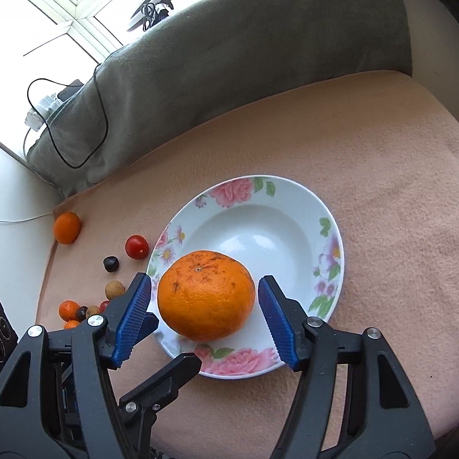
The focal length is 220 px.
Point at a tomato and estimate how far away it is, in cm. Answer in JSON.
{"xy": [137, 247], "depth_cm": 26.8}
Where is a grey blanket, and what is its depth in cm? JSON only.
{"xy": [219, 56], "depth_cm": 22.4}
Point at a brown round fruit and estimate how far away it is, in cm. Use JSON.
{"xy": [113, 289], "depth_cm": 25.2}
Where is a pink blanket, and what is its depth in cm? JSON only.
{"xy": [378, 191], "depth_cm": 14.9}
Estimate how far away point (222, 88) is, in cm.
27.0
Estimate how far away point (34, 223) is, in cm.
45.1
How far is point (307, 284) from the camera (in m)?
0.14
